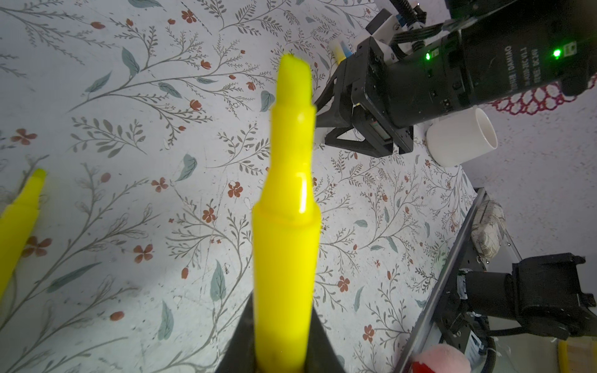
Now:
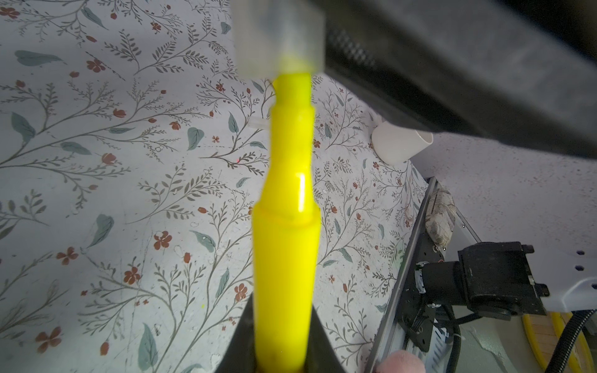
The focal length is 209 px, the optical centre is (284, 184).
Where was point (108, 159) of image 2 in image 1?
[194, 106]
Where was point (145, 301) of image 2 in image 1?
[219, 241]
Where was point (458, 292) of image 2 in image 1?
[507, 303]
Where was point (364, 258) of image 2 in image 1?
[409, 251]
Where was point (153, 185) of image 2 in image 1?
[229, 138]
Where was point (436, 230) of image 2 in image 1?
[484, 240]
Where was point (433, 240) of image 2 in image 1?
[479, 250]
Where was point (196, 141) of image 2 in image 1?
[267, 104]
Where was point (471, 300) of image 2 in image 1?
[523, 311]
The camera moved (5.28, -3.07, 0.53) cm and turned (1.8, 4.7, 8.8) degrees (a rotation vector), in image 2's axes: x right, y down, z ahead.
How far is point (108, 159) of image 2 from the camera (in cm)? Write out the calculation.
Same point in image 1: (194, 106)
Lens distortion: small
Corrected for the turn = (194, 106) rotated by (-1.8, -4.7, -8.8) degrees = (163, 127)
Disparity in x = 163 - 108 = 55 px
Pixels from centre = 163 - 284 = -121 px
Depth = (focal length * move right - pixels from centre * move ahead) / disparity = (209 * 5.28 - (-121) * 0.53) / 55 = (1103.52 - (-64.13)) / 55 = 1167.65 / 55 = 21.2 cm
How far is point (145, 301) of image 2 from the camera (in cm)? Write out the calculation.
Same point in image 1: (219, 241)
Lens distortion: small, but non-square pixels can throw off triangulation
Depth: about 18.3 cm
